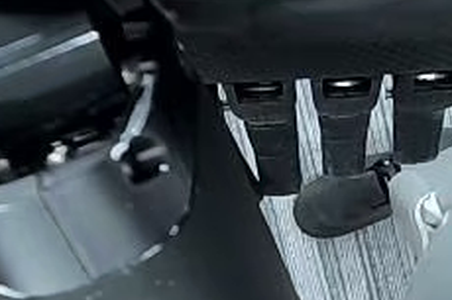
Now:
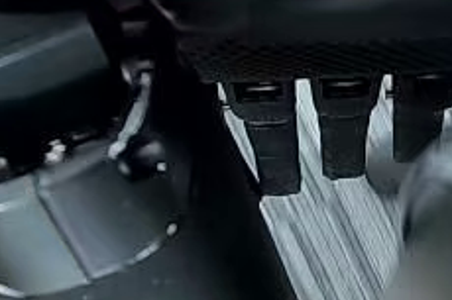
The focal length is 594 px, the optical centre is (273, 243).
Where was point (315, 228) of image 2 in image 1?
hidden
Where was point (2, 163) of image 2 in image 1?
on the gripper
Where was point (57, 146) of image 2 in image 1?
on the gripper
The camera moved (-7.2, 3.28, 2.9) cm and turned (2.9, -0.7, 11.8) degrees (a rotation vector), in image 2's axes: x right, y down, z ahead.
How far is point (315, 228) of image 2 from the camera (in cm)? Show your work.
Same point in image 1: hidden, so can't triangulate
Depth by eye ≈ 64.9 cm
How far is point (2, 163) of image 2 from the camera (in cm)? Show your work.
Same point in image 1: it moves with the camera, so can't triangulate
Depth by eye ≈ 6.3 cm
